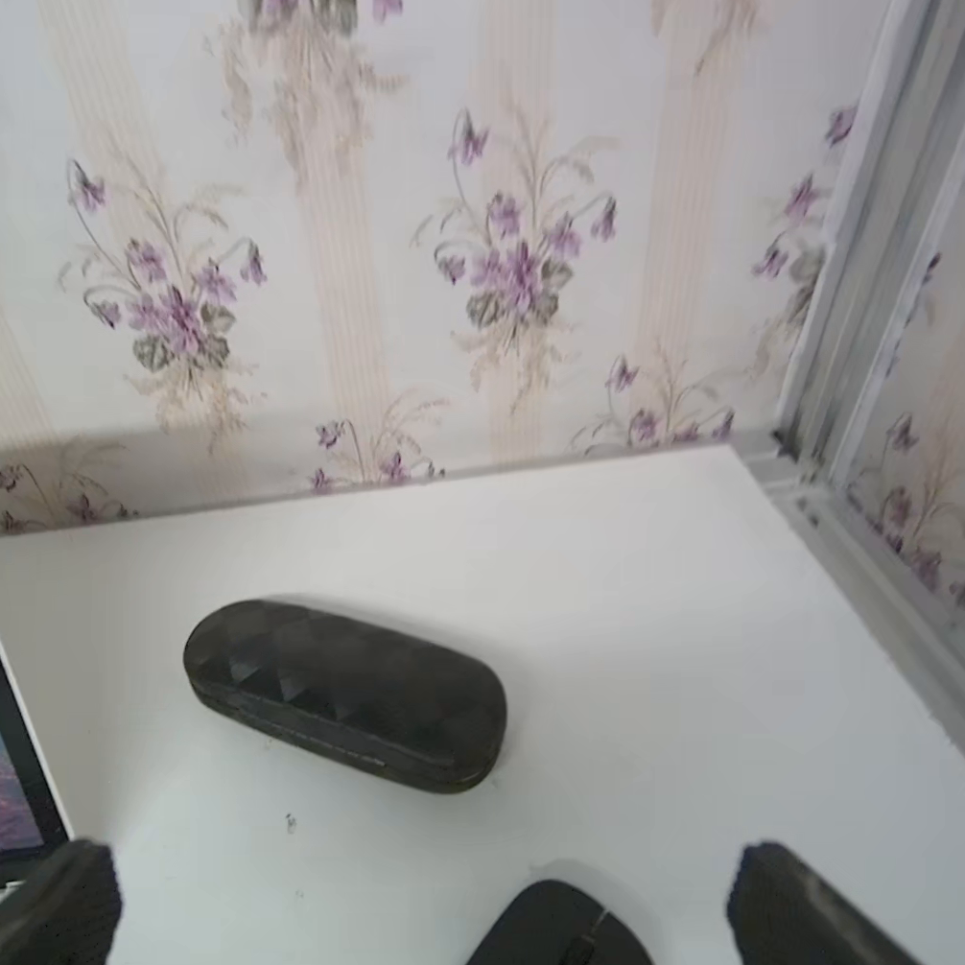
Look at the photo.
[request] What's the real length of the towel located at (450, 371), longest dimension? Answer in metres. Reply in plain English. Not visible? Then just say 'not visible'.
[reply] not visible
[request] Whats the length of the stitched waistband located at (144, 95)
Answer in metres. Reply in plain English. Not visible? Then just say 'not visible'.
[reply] not visible
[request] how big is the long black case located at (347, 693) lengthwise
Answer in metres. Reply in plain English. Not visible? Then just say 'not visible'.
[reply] Best guess, 0.15 m.
